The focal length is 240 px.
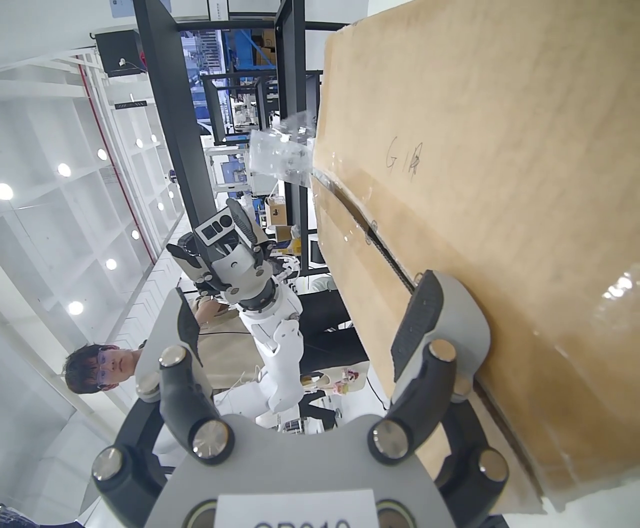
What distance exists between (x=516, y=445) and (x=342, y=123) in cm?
23.1

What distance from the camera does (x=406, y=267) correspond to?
133 mm

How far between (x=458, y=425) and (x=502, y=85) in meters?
0.114

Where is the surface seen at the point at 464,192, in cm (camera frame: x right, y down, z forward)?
(6.1, -2.5, 9.4)

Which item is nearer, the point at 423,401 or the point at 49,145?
the point at 423,401

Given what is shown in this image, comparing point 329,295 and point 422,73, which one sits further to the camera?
point 329,295

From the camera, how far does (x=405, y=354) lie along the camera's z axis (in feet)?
0.272

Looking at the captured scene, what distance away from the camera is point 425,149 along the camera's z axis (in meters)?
0.113

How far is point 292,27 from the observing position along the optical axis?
54.5 cm

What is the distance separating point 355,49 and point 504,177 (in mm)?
160

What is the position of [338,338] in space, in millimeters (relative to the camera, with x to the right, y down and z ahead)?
(101, 324, 943)

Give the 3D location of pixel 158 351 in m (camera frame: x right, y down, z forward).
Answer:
(-0.052, 0.033, 0.081)

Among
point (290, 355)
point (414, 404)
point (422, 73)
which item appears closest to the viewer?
point (414, 404)

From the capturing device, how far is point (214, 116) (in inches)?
54.82

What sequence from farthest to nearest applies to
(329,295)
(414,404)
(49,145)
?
(49,145) → (329,295) → (414,404)

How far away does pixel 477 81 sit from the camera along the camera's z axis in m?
0.084

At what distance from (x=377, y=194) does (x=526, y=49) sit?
0.327 ft

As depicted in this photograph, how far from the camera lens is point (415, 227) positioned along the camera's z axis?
0.411ft

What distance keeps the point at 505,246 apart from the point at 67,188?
5495 mm

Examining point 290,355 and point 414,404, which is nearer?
point 414,404

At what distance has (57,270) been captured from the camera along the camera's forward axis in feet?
11.301

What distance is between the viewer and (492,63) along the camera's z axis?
0.260 ft

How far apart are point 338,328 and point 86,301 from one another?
15.820 ft
